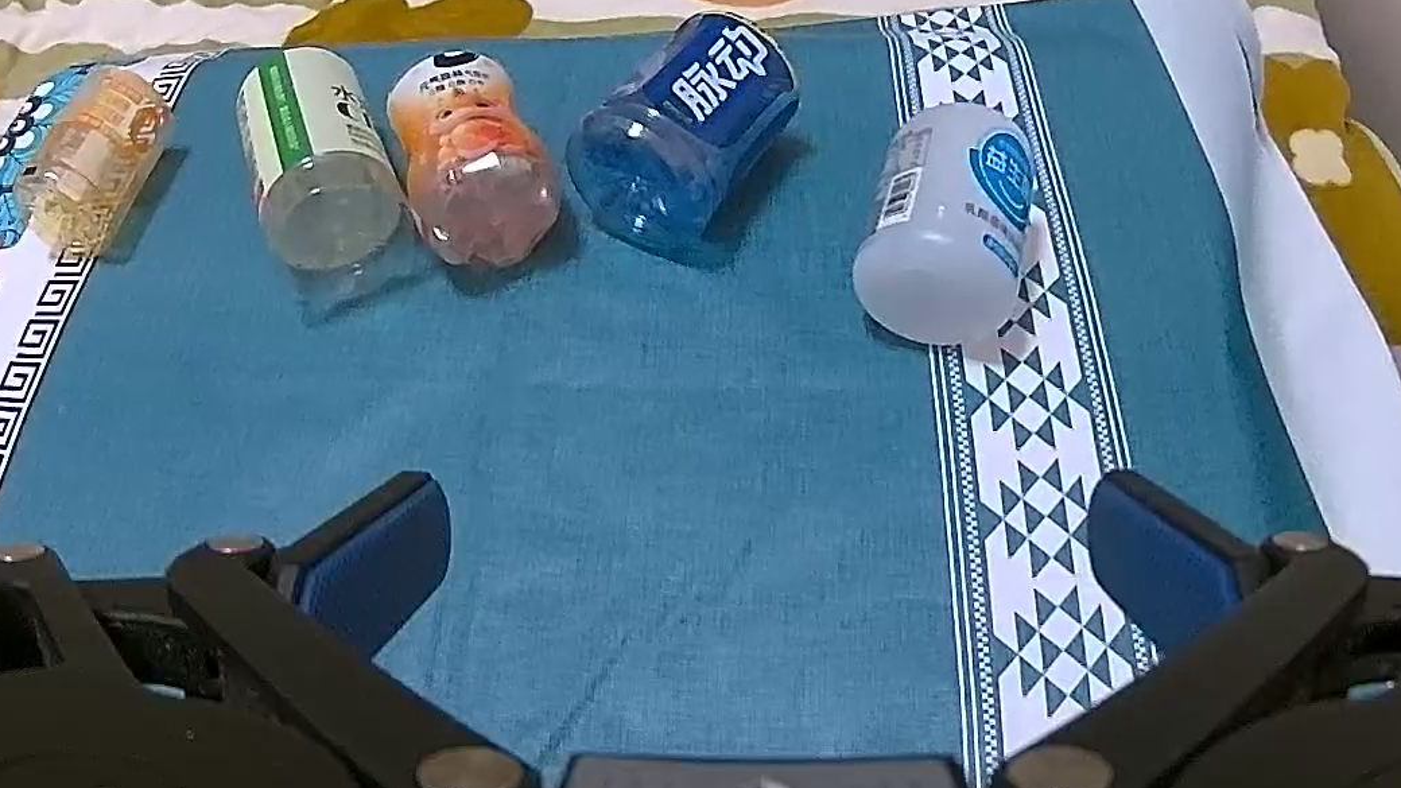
Can the hand, opened 10 cm, get around the blue label at (720, 82)?
Answer: yes
Judging from the image, how far is the blue label at (720, 82) from the blue cloth at (720, 526)?
Answer: 17.0 cm
